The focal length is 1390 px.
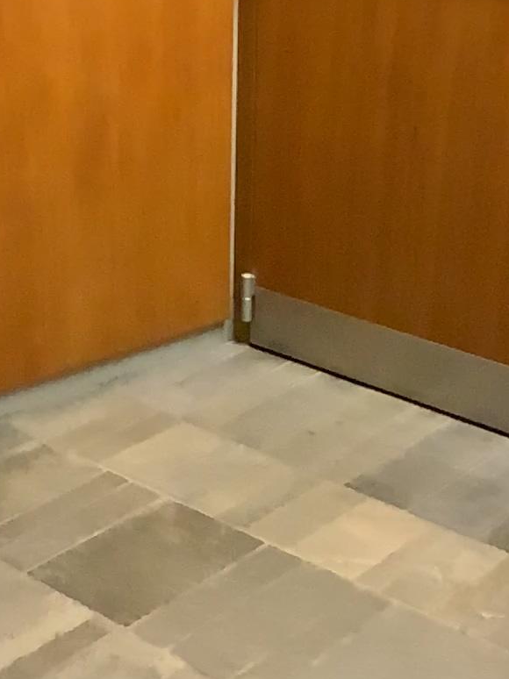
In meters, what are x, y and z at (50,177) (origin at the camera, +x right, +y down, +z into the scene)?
(-0.46, -0.36, 3.11)

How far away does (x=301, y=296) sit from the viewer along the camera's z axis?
347 cm

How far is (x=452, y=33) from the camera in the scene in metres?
2.98

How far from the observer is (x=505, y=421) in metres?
3.18

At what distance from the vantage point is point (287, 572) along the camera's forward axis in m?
2.63

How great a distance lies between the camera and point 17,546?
269 centimetres

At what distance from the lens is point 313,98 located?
3.26m

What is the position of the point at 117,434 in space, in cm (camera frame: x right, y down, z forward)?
(-31, 22, 314)

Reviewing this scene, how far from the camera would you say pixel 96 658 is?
2.37 meters

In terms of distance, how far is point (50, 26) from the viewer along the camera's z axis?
118 inches

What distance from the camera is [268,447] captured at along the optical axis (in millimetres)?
3102
